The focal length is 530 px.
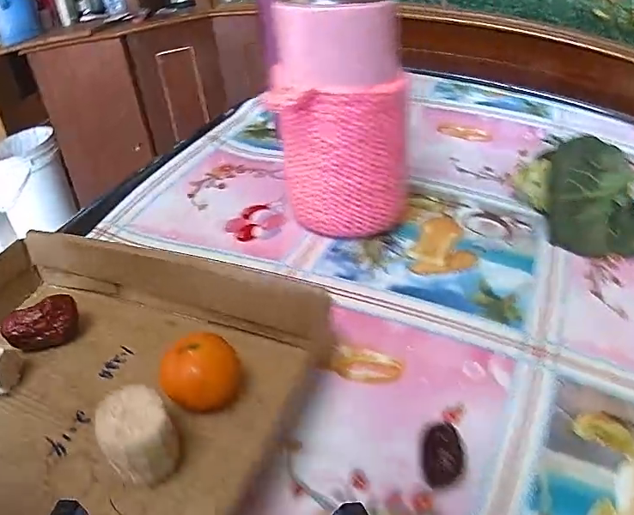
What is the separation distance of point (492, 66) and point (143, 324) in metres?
1.13

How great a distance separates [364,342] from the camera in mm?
262

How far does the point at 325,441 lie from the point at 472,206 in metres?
0.22

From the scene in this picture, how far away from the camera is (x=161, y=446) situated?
18.3 centimetres

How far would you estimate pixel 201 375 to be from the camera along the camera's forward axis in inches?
8.33

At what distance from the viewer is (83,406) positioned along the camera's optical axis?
0.22 metres

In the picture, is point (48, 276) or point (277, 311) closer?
point (277, 311)

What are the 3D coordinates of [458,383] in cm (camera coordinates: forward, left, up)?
(23.9, -6.8, -5.6)

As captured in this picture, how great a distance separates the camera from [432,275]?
0.999 feet

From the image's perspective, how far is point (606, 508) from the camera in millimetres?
182

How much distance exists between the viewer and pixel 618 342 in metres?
0.26

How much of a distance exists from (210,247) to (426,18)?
1.04m

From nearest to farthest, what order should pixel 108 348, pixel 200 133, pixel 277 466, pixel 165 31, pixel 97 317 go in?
pixel 277 466 → pixel 108 348 → pixel 97 317 → pixel 200 133 → pixel 165 31

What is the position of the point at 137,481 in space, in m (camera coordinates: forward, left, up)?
(0.186, 0.070, -0.088)

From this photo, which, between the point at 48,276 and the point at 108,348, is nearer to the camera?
the point at 108,348

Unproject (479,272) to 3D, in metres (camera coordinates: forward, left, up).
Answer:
(0.306, -0.097, -0.006)

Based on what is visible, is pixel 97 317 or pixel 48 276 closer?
pixel 97 317

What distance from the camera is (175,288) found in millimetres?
269

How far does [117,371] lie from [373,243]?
17.3 centimetres

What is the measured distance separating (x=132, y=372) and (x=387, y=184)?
18.2 centimetres

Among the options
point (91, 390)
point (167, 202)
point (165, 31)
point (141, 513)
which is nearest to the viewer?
point (141, 513)

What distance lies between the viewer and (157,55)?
1.36m

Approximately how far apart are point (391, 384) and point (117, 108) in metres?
1.44
